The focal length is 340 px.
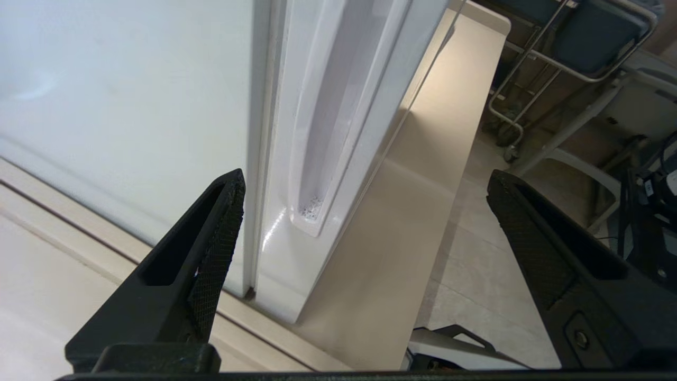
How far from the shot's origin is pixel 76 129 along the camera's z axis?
0.727ft

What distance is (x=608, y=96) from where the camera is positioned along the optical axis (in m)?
1.503

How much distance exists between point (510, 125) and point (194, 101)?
2.163 metres

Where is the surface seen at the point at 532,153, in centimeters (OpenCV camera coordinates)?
(108.6, -23.4, 192.2)

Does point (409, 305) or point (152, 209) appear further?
point (409, 305)

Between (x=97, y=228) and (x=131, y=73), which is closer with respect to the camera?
(x=131, y=73)

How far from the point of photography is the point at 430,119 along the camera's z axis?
0.555m

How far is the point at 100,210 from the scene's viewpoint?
0.307 m

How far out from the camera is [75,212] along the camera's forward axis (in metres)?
0.310

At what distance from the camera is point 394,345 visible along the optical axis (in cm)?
32.8

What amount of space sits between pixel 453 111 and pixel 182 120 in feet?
1.647

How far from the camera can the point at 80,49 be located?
165 mm

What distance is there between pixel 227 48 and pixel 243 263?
18.5 centimetres

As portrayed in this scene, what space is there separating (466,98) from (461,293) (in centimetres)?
110.3

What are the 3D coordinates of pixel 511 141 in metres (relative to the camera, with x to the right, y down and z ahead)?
(1.044, -0.325, 2.071)

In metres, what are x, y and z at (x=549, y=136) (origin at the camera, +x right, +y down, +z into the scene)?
(1.145, -0.319, 1.862)

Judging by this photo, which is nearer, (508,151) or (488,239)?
(488,239)

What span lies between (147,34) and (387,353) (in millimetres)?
307

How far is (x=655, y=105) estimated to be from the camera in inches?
58.59

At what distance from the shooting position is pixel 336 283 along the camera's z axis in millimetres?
350

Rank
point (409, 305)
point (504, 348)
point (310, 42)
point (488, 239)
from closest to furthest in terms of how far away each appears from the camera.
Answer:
point (310, 42) < point (409, 305) < point (504, 348) < point (488, 239)

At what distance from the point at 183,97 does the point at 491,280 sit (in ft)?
5.481

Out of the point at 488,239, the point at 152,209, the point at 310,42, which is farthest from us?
the point at 488,239
